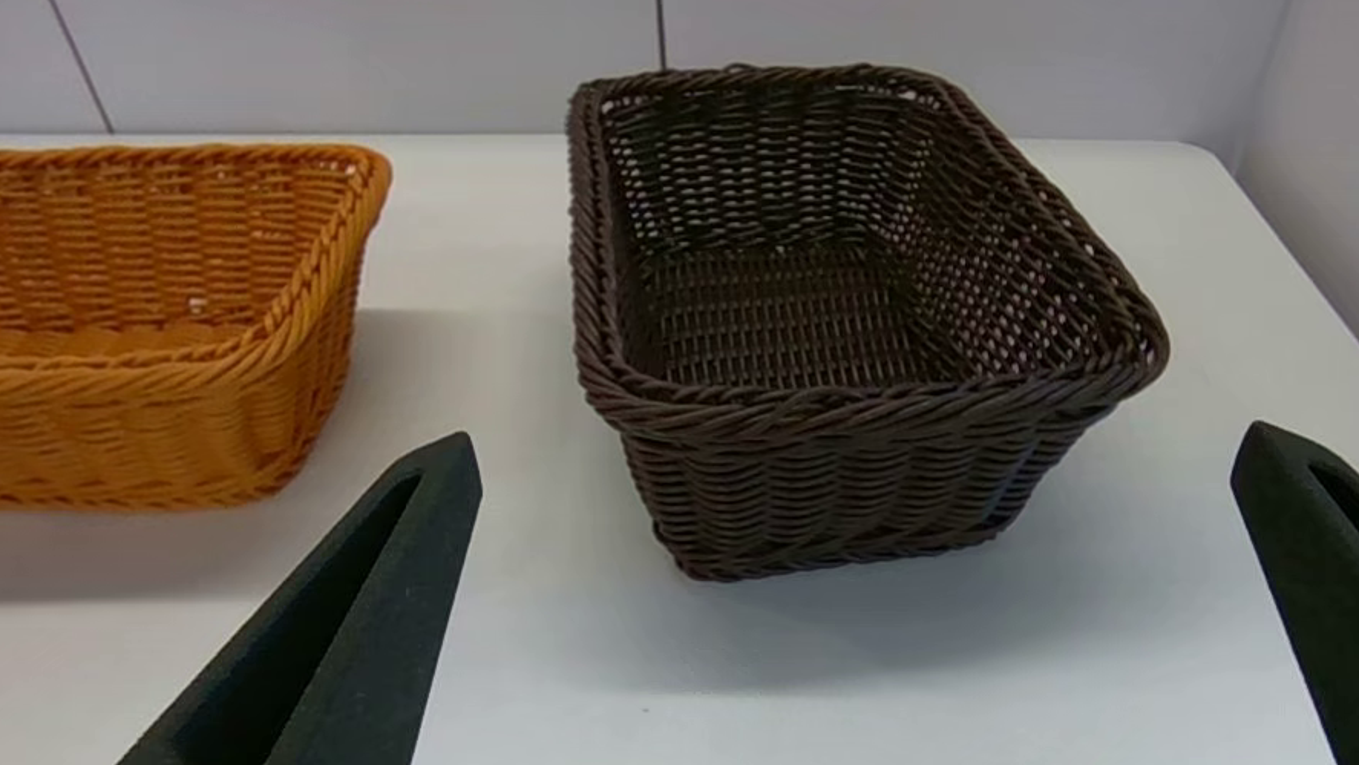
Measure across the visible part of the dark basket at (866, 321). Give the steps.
Actual span ≈ 19.1 cm
Opposite edges: (577, 341), (1125, 268)
Span in pixels = √((1125 - 577)² + (341 - 268)²) = 553 px
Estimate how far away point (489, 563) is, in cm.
37.3
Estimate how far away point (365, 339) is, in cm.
49.5
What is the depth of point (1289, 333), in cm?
48.8
